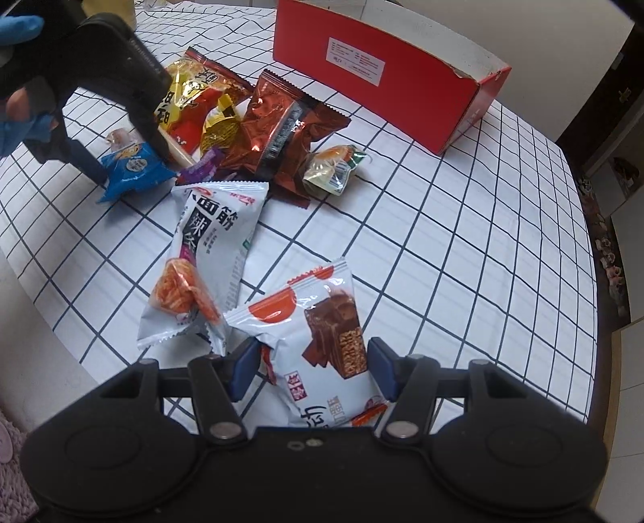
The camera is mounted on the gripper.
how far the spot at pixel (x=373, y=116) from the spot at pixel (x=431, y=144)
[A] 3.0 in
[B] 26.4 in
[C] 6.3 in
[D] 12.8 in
A
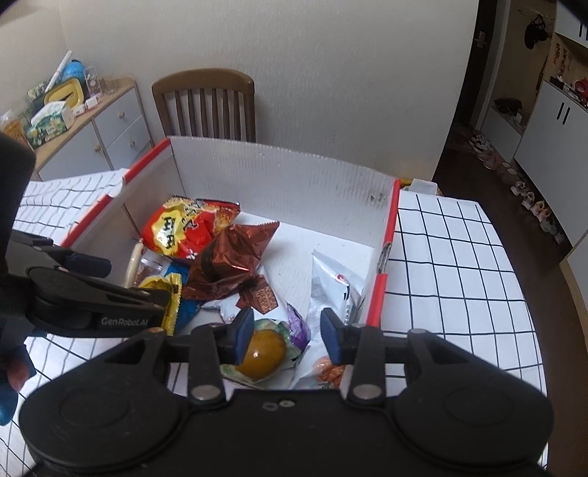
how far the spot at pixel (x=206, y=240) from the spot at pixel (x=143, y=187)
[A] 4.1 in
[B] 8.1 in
A
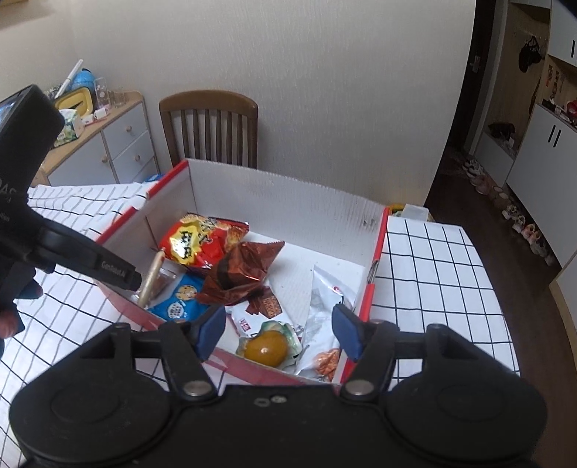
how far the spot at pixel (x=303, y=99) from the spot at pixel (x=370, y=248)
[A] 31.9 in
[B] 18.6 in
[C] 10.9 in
A
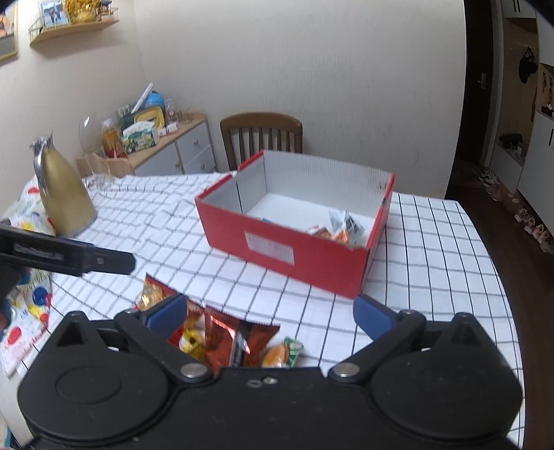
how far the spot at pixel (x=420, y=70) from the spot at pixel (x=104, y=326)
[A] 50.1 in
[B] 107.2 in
A
